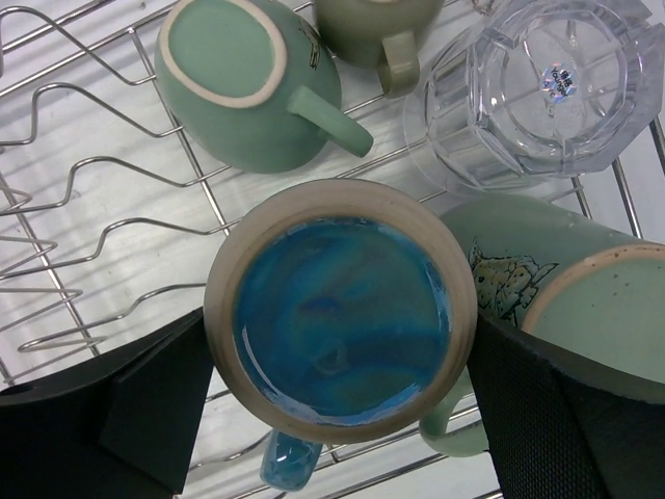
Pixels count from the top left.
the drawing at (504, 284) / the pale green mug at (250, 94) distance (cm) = 12.1
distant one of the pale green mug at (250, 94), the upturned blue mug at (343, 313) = pale green mug
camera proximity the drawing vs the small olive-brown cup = drawing
